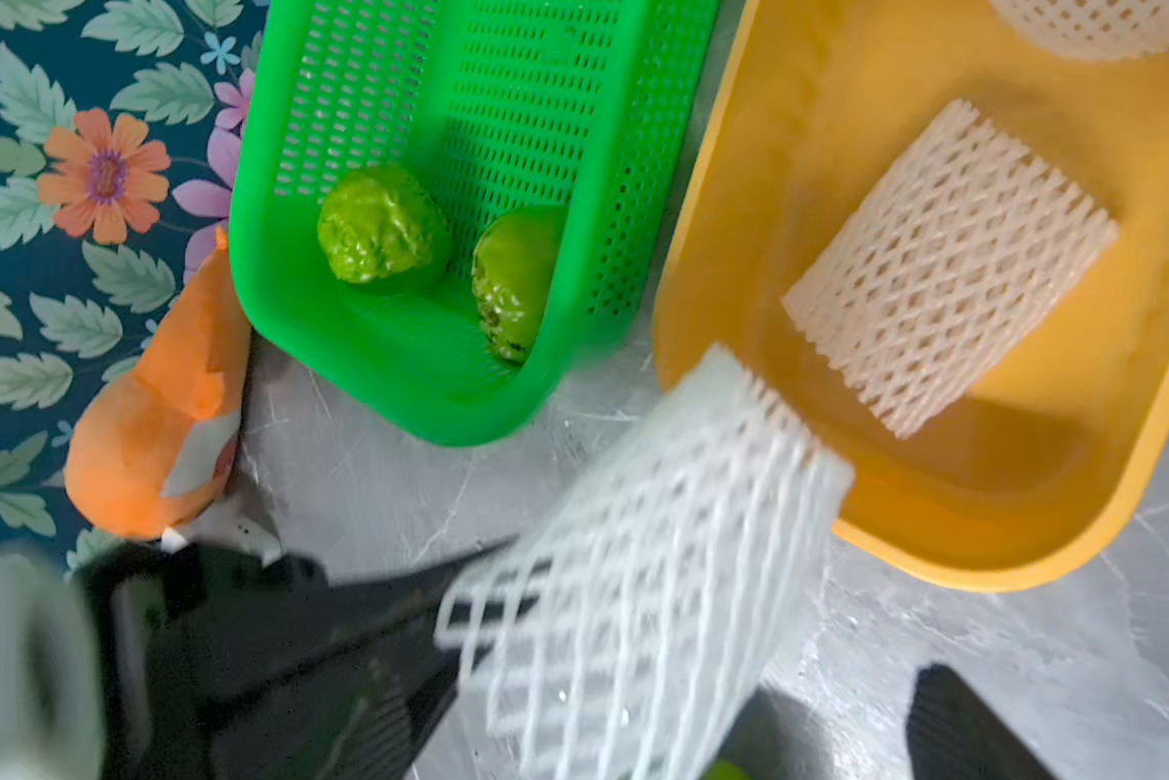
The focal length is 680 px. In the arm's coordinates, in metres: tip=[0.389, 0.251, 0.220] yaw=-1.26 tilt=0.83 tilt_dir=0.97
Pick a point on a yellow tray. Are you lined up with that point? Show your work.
Yellow tray: at (987, 501)
Going straight down, the gripper lands at: (895, 560)
Gap right in the picture: about 0.019 m
Gap up in the picture: about 0.013 m
Picture right, in the arm's axes = (cos(yaw), sin(yaw)) = (cos(-1.26), sin(-1.26)) = (0.306, -0.952)
Picture up, in the arm's axes = (-sin(yaw), cos(yaw)) = (0.952, 0.306)
Move = gap right * picture right + gap up * picture up = 0.019 * (0.306, -0.952) + 0.013 * (0.952, 0.306) = (0.018, -0.014) m
Goal = tip + move = (0.389, 0.251) + (0.018, -0.014) = (0.407, 0.237) m
Length of the move = sqrt(0.018^2 + (-0.014)^2) = 0.023 m
Lined up (within 0.02 m)? 0.023 >= 0.02, so no
